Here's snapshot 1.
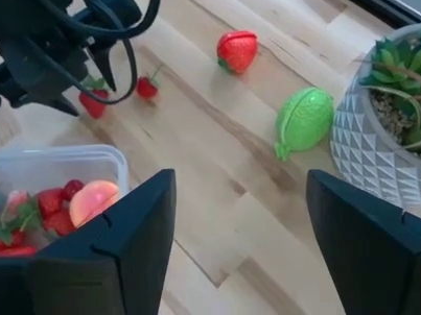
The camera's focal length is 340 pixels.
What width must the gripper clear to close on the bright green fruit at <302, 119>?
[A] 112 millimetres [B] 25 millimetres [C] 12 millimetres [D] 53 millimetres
D
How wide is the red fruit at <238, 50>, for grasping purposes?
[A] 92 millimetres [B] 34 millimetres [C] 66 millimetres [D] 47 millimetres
D
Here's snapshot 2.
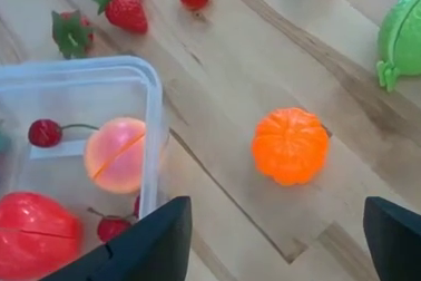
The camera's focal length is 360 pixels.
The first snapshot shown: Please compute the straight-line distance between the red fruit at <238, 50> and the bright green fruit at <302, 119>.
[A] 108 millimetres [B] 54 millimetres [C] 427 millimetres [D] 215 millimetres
A
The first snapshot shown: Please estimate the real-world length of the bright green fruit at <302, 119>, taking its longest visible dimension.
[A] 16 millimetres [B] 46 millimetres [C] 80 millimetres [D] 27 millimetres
C
